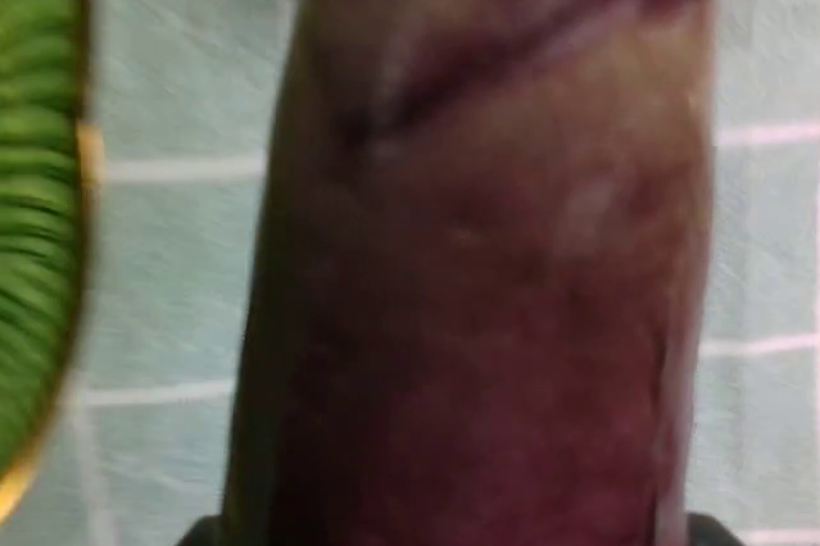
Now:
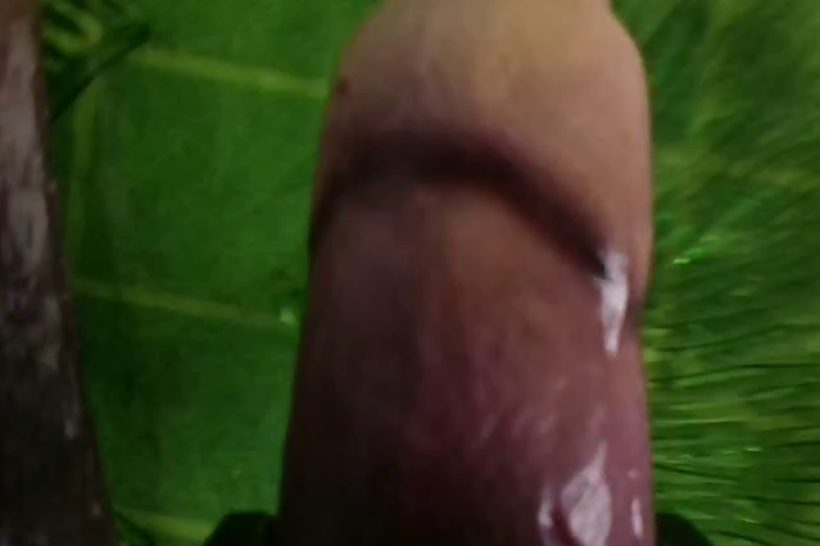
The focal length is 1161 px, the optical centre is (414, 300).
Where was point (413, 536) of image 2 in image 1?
moved
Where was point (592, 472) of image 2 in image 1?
moved
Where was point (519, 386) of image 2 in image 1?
moved
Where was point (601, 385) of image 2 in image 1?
moved
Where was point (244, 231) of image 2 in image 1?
out of view
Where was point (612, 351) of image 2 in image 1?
moved
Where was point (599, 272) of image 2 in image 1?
moved
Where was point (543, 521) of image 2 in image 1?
moved
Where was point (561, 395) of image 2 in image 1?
moved
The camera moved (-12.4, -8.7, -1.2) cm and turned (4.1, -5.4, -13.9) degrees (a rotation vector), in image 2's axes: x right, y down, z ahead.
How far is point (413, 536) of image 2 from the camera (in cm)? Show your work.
Match in image 1: it moved, so can't triangulate
Estimated depth ≈ 9.2 cm
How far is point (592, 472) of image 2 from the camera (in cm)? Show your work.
Match in image 1: it moved, so can't triangulate
Estimated depth ≈ 9.4 cm
